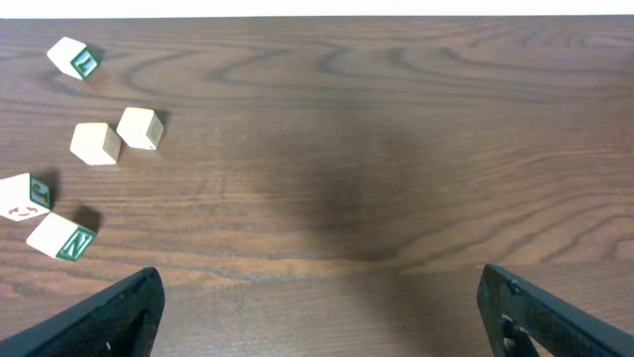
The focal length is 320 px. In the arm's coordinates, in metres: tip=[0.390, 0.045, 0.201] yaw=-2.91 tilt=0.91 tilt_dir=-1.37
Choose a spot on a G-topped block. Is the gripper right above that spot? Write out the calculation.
G-topped block: pixel (25, 193)
Spot straight below the gripper: (306, 327)
Gap right in the picture ~ -0.256 m
Gap up in the picture ~ 0.105 m
Picture right, in the arm's axes = (cos(yaw), sin(yaw)) = (cos(-2.91), sin(-2.91)) = (-0.973, -0.230)
Picture up, in the arm's axes = (-sin(yaw), cos(yaw)) = (0.230, -0.973)
Move = gap right * picture right + gap up * picture up = -0.256 * (-0.973, -0.230) + 0.105 * (0.230, -0.973) = (0.273, -0.043) m
New position = tip + move = (0.390, 0.045) + (0.273, -0.043) = (0.663, 0.002) m
Distance to move = sqrt(0.273**2 + (-0.043)**2) = 0.276 m
Lined up (within 0.02 m)? 0.276 >= 0.02, so no
